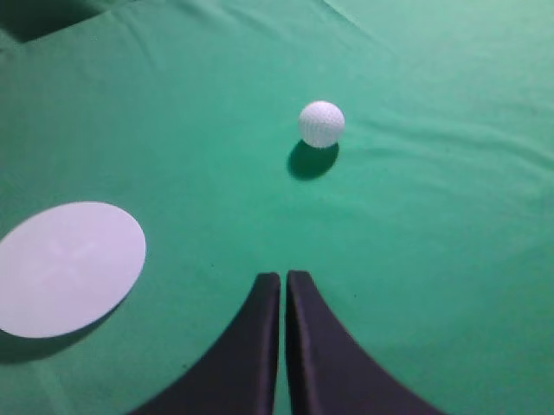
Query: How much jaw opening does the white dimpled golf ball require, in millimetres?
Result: Around 36 mm across.
